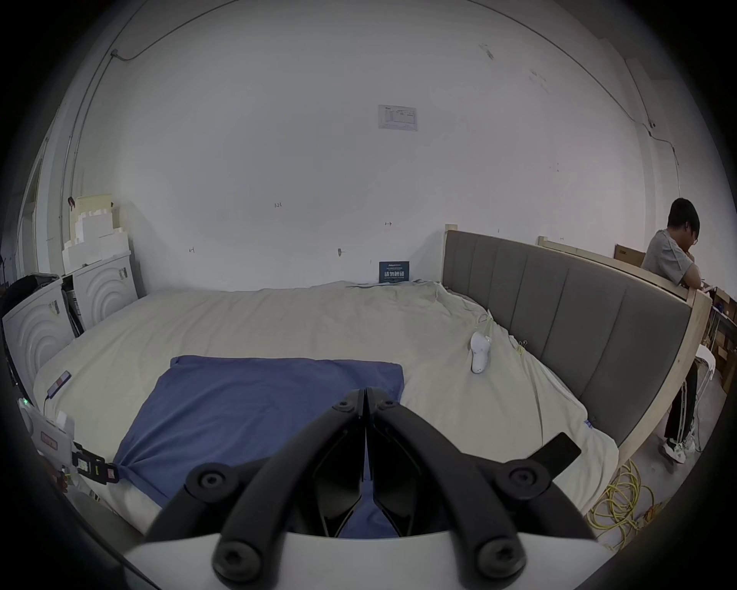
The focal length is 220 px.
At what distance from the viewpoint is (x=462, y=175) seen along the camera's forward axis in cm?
110.2

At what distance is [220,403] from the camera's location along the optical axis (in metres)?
0.376

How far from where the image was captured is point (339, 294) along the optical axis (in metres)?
1.034

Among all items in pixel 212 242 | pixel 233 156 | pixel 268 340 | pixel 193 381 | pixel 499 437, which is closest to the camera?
pixel 499 437

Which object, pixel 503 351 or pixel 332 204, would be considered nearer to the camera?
pixel 503 351

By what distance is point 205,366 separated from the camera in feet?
1.548

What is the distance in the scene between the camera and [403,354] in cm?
56.8

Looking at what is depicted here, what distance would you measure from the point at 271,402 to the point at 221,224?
1.154 meters

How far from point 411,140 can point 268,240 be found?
0.997m

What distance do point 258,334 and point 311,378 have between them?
31.8 centimetres

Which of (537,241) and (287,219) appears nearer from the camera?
(287,219)

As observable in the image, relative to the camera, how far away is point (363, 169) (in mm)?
1062

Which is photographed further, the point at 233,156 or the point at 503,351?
the point at 233,156

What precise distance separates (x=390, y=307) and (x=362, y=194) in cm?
66.1

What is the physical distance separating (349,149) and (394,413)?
1.265 m

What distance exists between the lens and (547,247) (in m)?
1.203

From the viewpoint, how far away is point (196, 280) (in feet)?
3.815

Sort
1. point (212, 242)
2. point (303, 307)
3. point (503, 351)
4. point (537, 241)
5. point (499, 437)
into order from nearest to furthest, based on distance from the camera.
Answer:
point (499, 437)
point (503, 351)
point (303, 307)
point (212, 242)
point (537, 241)

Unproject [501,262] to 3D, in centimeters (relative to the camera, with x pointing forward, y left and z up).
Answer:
(64.5, -44.8, 11.1)

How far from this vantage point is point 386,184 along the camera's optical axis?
1101mm

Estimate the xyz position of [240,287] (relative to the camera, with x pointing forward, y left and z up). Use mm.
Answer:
(1207, 797, 53)

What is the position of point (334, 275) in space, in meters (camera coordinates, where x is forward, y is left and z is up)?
(1.244, 0.200, 0.115)

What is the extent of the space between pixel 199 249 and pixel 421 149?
1482mm
